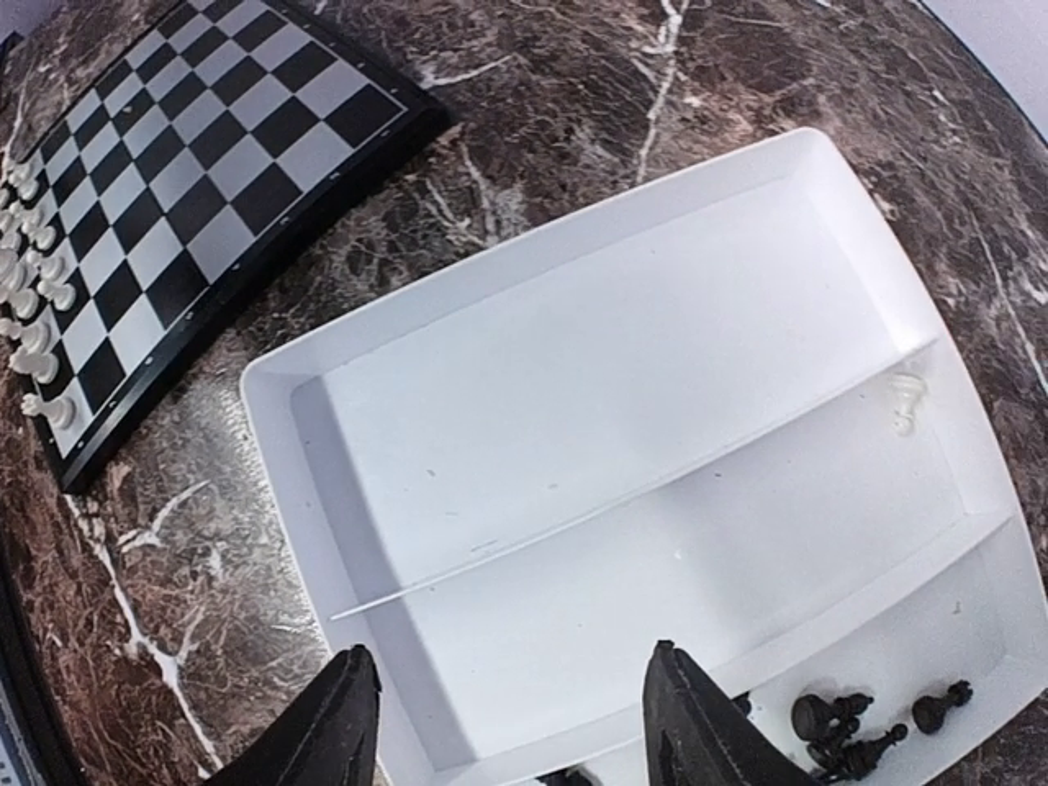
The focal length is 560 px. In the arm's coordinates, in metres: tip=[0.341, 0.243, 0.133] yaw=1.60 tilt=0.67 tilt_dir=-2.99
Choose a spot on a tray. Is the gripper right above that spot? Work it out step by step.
Tray: pixel (639, 426)
Where the gripper would land: (542, 595)
Offset right in the image ≈ 0.039 m
Offset up in the image ≈ 0.065 m
Image right, in the arm's axes = (cos(yaw), sin(yaw)) = (cos(1.60), sin(1.60)) = (-0.029, 1.000)
Image up, in the arm's axes = (-sin(yaw), cos(yaw)) = (-1.000, -0.029)
Move = offset right × image right + offset up × image up = 0.039 × (-0.029, 1.000) + 0.065 × (-1.000, -0.029) = (-0.066, 0.037) m
New position = tip + move = (0.341, 0.243) + (-0.066, 0.037) = (0.275, 0.280) m
Distance to move = √((-0.066)² + 0.037²) = 0.076 m
Lined up (within 0.02 m)? 0.076 ≥ 0.02, so no
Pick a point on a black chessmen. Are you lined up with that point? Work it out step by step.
Black chessmen: pixel (929, 711)
Where the gripper would land: (542, 595)
Offset right in the image ≈ 0.167 m
Offset up in the image ≈ -0.066 m
Image right, in the arm's axes = (cos(yaw), sin(yaw)) = (cos(1.60), sin(1.60)) = (-0.029, 1.000)
Image up, in the arm's axes = (-sin(yaw), cos(yaw)) = (-1.000, -0.029)
Move = offset right × image right + offset up × image up = 0.167 × (-0.029, 1.000) + (-0.066) × (-1.000, -0.029) = (0.061, 0.169) m
New position = tip + move = (0.341, 0.243) + (0.061, 0.169) = (0.402, 0.412) m
Distance to move = √(0.061² + 0.169²) = 0.180 m
Lined up (within 0.02 m)? 0.180 ≥ 0.02, so no
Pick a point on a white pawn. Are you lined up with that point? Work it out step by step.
White pawn: pixel (59, 410)
Where the gripper would land: (542, 595)
Offset right in the image ≈ -0.250 m
Offset up in the image ≈ 0.074 m
Image right, in the arm's axes = (cos(yaw), sin(yaw)) = (cos(1.60), sin(1.60)) = (-0.029, 1.000)
Image up, in the arm's axes = (-sin(yaw), cos(yaw)) = (-1.000, -0.029)
Move = offset right × image right + offset up × image up = -0.250 × (-0.029, 1.000) + 0.074 × (-1.000, -0.029) = (-0.067, -0.252) m
New position = tip + move = (0.341, 0.243) + (-0.067, -0.252) = (0.274, -0.009) m
Distance to move = √((-0.067)² + (-0.252)²) = 0.261 m
Lined up (within 0.02 m)? 0.261 ≥ 0.02, so no
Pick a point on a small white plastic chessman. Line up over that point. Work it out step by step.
Small white plastic chessman: pixel (35, 336)
Where the gripper would land: (542, 595)
Offset right in the image ≈ -0.286 m
Offset up in the image ≈ 0.118 m
Image right, in the arm's axes = (cos(yaw), sin(yaw)) = (cos(1.60), sin(1.60)) = (-0.029, 1.000)
Image up, in the arm's axes = (-sin(yaw), cos(yaw)) = (-1.000, -0.029)
Move = offset right × image right + offset up × image up = -0.286 × (-0.029, 1.000) + 0.118 × (-1.000, -0.029) = (-0.110, -0.289) m
New position = tip + move = (0.341, 0.243) + (-0.110, -0.289) = (0.231, -0.046) m
Distance to move = √((-0.110)² + (-0.289)²) = 0.309 m
Lined up to begin with (within 0.02 m)? 0.309 ≥ 0.02, so no
